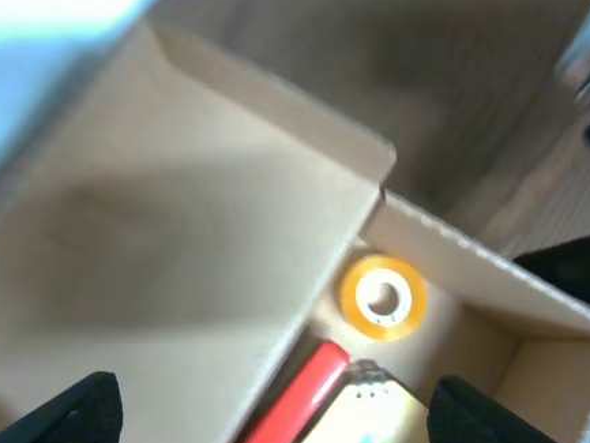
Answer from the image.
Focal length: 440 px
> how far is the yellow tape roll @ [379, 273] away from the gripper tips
23.0 cm
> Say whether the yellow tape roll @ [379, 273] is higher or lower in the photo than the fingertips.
higher
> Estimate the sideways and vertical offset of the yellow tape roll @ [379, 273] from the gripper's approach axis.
7.6 cm to the right, 8.6 cm down
